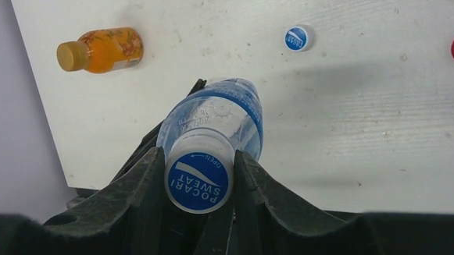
the blue label at (197,180) - width:
2.4 centimeters
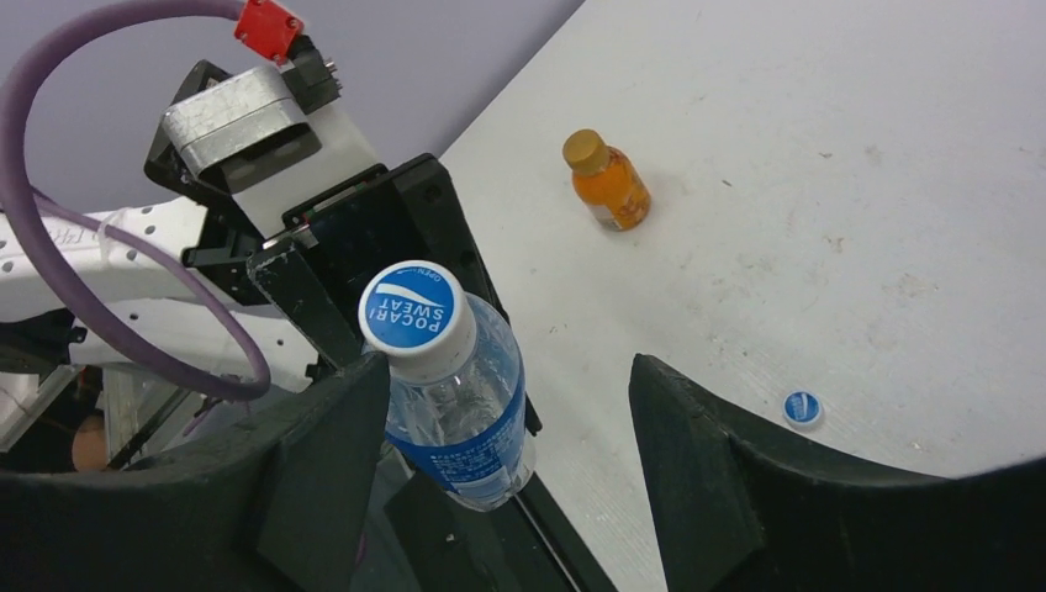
the bottle at (608,184) - width:
6.0 centimeters
